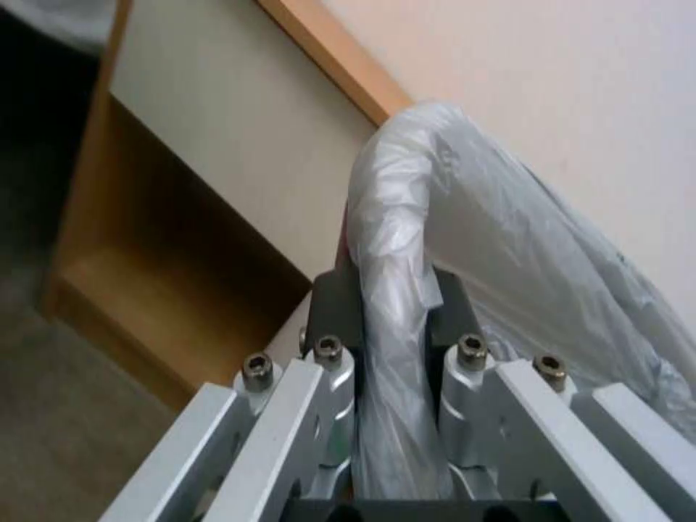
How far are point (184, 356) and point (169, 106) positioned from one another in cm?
26.7

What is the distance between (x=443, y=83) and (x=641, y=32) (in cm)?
30.8

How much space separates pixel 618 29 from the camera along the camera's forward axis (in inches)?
21.94

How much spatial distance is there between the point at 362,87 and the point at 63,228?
0.38 meters

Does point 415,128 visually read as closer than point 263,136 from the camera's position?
Yes

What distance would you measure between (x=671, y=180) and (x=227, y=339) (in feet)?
2.59

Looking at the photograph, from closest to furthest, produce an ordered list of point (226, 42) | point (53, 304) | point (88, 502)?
1. point (226, 42)
2. point (88, 502)
3. point (53, 304)

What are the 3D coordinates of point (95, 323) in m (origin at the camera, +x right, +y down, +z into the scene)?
(-0.344, 0.065, 0.476)

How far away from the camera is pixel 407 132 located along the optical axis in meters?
0.11

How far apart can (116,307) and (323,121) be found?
1.160 ft

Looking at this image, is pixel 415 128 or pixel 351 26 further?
pixel 351 26

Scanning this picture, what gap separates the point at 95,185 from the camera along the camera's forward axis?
16.30 inches

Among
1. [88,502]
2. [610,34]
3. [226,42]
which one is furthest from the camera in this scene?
[610,34]

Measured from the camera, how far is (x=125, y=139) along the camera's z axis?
42.3 centimetres

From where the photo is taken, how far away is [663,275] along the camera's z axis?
0.67m

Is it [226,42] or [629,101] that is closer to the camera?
[226,42]

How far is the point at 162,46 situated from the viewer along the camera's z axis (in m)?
0.34

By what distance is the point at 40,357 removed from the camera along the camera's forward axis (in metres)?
0.45

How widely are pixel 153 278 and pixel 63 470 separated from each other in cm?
21.3

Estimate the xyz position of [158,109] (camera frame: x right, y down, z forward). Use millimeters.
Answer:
(-193, -115, 358)

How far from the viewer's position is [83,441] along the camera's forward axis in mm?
426

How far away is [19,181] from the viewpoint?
0.54m

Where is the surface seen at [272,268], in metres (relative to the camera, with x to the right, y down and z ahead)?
(-0.157, 0.013, 0.741)
